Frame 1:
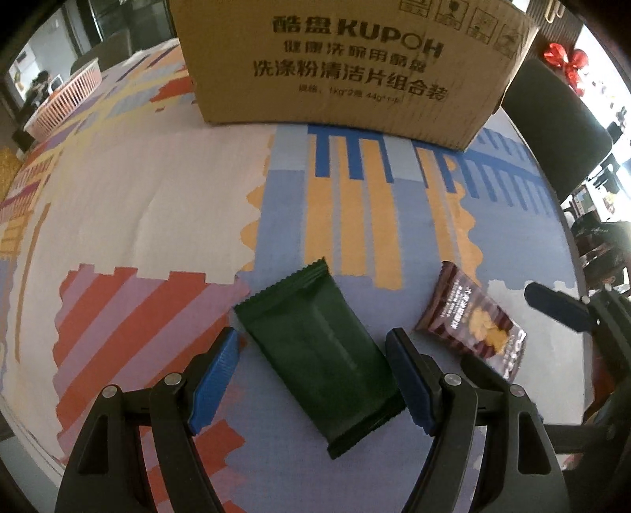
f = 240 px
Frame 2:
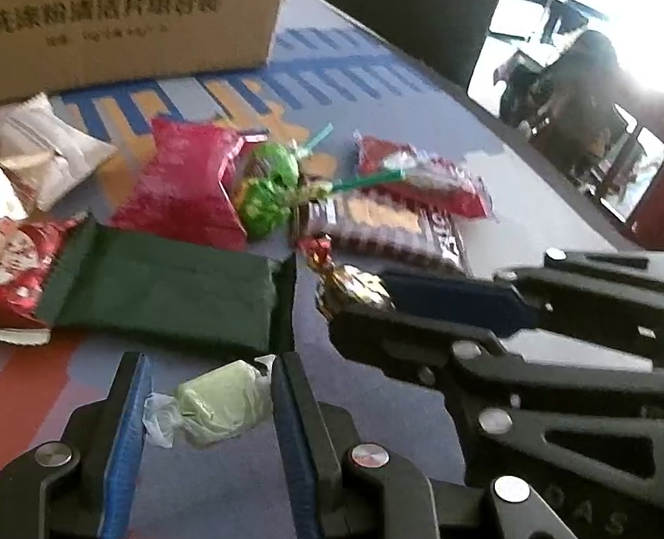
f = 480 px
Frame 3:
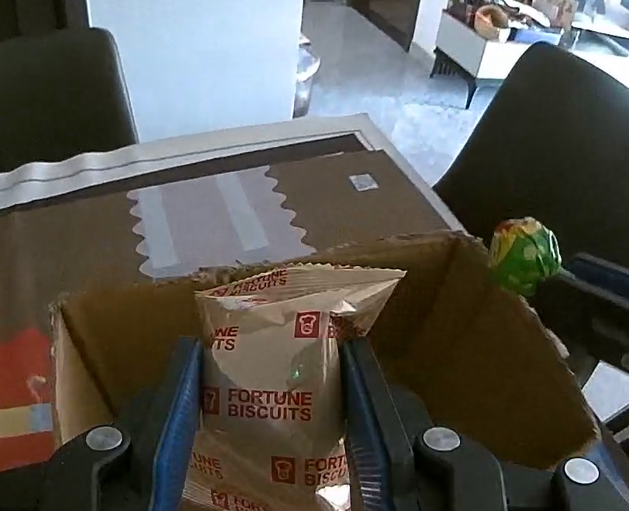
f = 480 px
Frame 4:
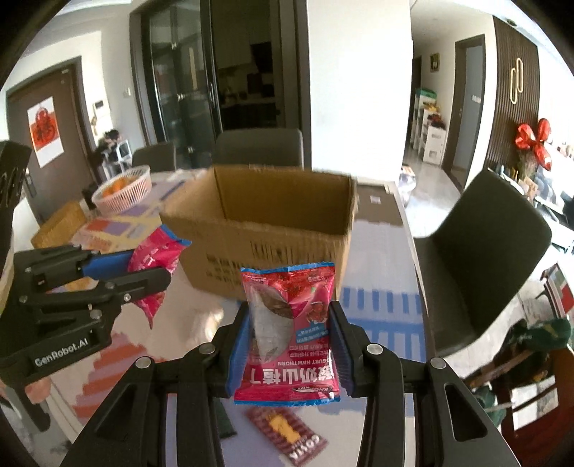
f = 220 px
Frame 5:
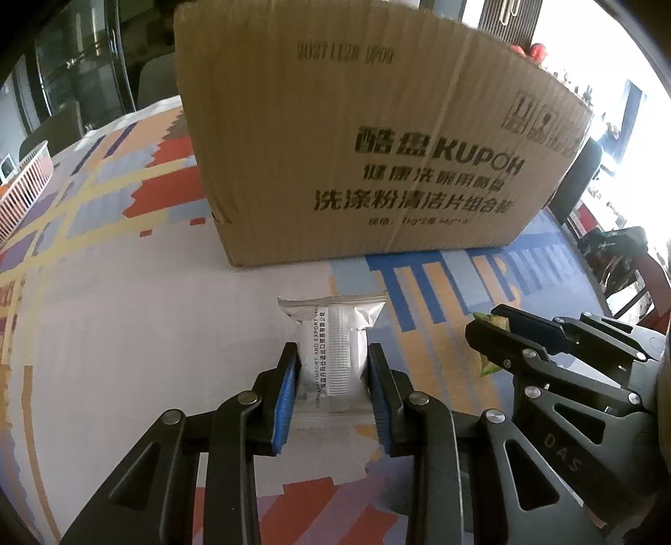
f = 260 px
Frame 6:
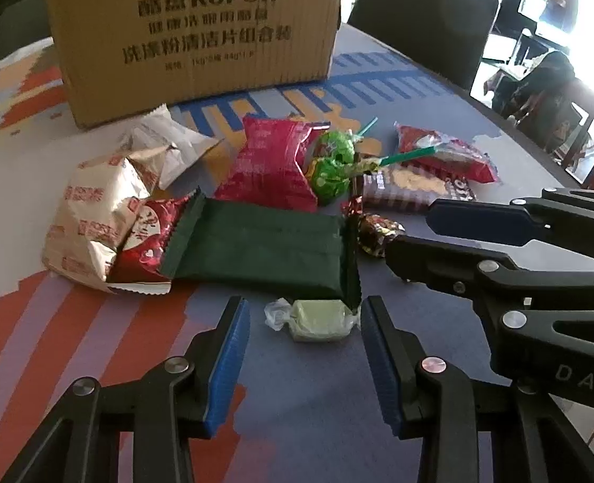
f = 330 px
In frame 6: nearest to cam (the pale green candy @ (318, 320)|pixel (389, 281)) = pale green candy @ (318, 320)
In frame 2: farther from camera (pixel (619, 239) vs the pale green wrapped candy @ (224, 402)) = pixel (619, 239)
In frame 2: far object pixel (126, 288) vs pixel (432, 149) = pixel (432, 149)
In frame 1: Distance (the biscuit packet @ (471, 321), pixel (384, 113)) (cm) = 15.4
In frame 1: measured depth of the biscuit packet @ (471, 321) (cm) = 11.4
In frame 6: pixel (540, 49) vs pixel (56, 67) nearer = pixel (56, 67)
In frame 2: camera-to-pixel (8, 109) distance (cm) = 21.4
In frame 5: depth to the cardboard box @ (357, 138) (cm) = 9.1
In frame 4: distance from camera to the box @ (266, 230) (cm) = 20.1
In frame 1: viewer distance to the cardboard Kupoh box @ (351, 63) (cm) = 11.1
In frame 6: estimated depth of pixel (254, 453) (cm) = 10.4
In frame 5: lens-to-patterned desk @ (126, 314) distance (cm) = 13.5
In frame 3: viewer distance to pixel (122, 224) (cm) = 45.0
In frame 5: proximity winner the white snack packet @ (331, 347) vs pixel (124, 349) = white snack packet @ (331, 347)
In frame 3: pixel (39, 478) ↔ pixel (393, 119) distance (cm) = 215.7
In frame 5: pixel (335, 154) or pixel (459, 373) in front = pixel (335, 154)
